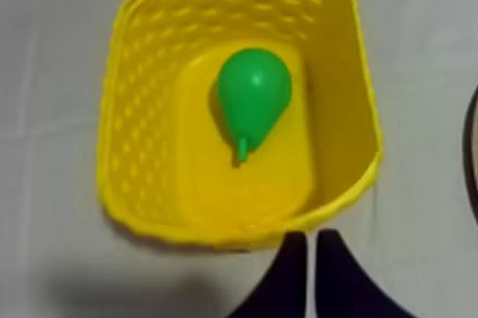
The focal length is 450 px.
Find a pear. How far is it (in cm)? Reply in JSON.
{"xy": [252, 92], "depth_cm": 35.6}
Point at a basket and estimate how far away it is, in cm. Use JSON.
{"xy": [138, 103], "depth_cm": 34.8}
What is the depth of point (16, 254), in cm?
36.8
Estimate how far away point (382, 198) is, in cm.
39.0
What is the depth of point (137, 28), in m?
0.345
